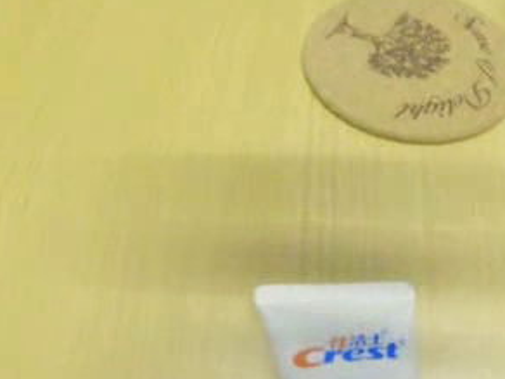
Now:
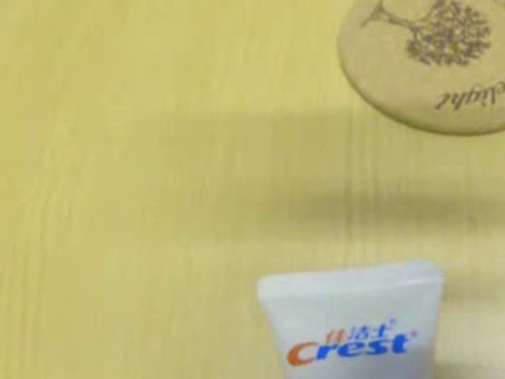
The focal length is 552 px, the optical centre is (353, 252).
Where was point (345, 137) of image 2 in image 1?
[304, 144]
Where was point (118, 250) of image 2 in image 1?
[72, 247]
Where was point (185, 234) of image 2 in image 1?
[141, 234]
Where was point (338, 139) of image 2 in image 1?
[297, 145]
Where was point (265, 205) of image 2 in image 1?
[222, 207]
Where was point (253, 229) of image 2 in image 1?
[208, 231]
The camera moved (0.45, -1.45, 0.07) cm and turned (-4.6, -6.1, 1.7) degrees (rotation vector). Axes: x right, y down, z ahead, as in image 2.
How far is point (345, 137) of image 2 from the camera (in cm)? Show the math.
In image 1: (304, 144)
Lens distortion: too large to triangulate
Depth ≈ 21.4 cm
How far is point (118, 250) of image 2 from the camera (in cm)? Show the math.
In image 1: (72, 247)
Lens distortion: too large to triangulate
Depth ≈ 20.5 cm
